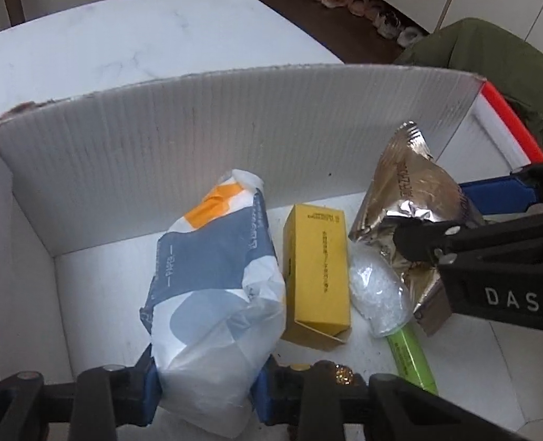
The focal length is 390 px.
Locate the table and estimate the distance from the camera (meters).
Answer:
[123,38], 0.344 meters

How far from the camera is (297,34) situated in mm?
392

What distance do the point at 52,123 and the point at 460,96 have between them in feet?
0.741

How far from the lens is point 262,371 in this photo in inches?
4.59

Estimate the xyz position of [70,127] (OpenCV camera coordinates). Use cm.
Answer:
(-8.2, -4.1, 14.6)

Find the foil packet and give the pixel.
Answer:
(407,201)

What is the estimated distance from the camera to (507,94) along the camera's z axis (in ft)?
1.743

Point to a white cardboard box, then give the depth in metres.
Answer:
(218, 133), 0.186 metres

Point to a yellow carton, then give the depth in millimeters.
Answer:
(318, 269), 202 millimeters

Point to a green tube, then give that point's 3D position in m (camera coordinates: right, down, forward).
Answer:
(412, 359), at (0.082, 0.075, 0.202)

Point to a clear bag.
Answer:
[378,293]

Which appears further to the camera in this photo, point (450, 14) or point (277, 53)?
point (450, 14)

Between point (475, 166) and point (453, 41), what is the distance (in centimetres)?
45.3

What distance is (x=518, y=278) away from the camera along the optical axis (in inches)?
3.64

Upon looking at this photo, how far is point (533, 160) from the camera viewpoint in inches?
7.39

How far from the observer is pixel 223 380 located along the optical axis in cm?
11.5

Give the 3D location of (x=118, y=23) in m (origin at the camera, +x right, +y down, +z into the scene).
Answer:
(-0.155, -0.217, 0.361)

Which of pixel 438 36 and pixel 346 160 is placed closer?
pixel 346 160

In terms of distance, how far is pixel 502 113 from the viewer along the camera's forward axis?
0.668 ft

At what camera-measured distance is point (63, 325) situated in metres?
0.189

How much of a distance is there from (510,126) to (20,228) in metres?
0.272

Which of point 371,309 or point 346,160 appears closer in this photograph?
point 371,309

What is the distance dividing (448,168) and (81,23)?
0.386 metres
